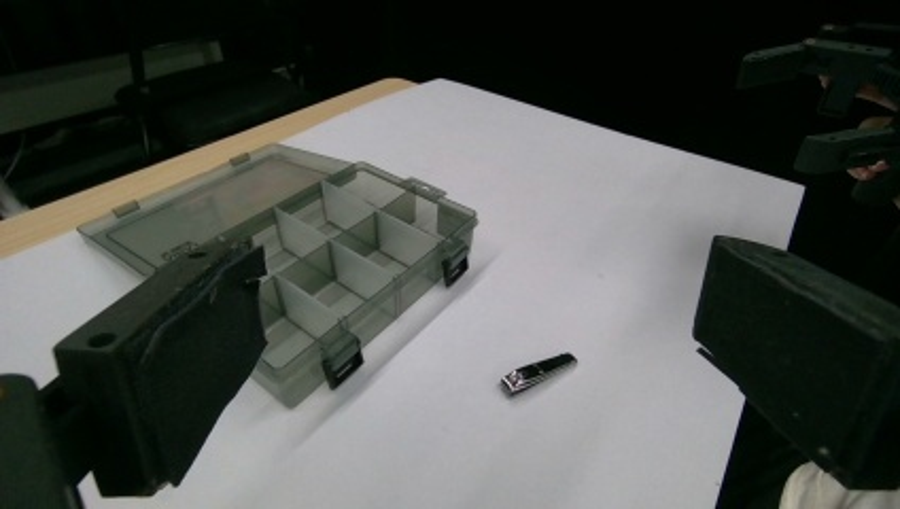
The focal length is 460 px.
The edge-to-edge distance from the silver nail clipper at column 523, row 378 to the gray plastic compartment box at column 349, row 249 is 78 millimeters.
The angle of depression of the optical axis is 40°.
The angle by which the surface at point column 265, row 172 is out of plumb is 89°.
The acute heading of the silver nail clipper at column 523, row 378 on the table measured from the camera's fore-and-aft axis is 59°.
